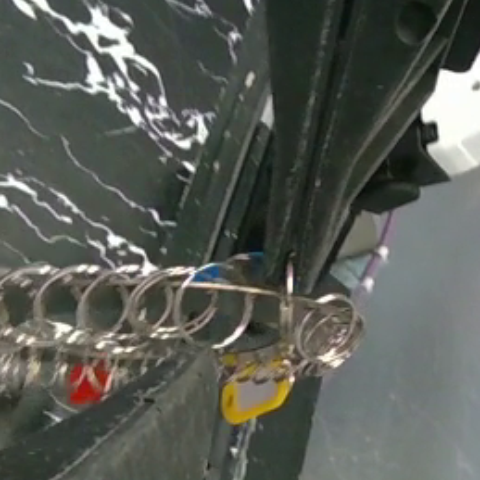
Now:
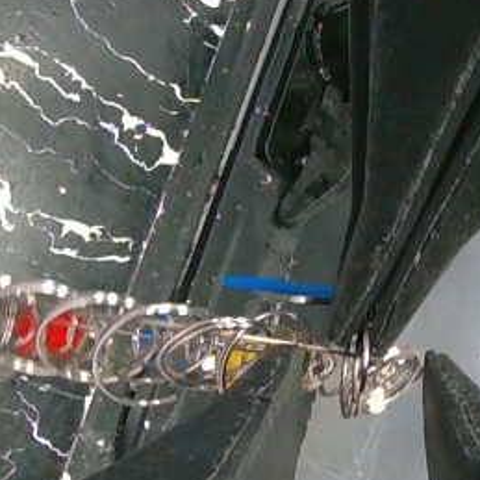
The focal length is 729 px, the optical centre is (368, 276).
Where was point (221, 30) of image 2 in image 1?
[192, 167]
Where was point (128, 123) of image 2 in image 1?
[113, 241]
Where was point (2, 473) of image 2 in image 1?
out of view
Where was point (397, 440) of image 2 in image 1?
out of view
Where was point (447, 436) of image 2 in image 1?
on the gripper
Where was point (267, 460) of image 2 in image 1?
on the gripper
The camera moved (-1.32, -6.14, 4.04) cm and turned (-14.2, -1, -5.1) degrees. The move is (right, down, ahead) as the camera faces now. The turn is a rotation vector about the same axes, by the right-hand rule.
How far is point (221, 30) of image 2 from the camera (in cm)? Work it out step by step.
Same point in image 1: (192, 167)
Lens distortion: small
Without the rotation = (192, 167) rotated by (14.2, 1, 5.1) degrees = (212, -44)
Shift in y = -44 - 30 = -74 px
Pixels from centre = -44 - 276 = -320 px
Depth = (focal length * move down - pixels from centre * move ahead) / shift = (729 * (-6.14) - (-320) * 4.04) / (-74) = (-4476.06 - (-1292.8)) / (-74) = -3183.26 / (-74) = 43.0 cm
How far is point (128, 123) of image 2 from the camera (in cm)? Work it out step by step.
Same point in image 1: (113, 241)
Lens distortion: small
Without the rotation = (113, 241) rotated by (14.2, 1, 5.1) degrees = (128, 31)
Shift in y = 31 - 123 = -92 px
Pixels from centre = 31 - 276 = -245 px
Depth = (focal length * move down - pixels from centre * move ahead) / shift = (729 * (-6.14) - (-245) * 4.04) / (-92) = (-4476.06 - (-989.8)) / (-92) = -3486.26 / (-92) = 37.9 cm
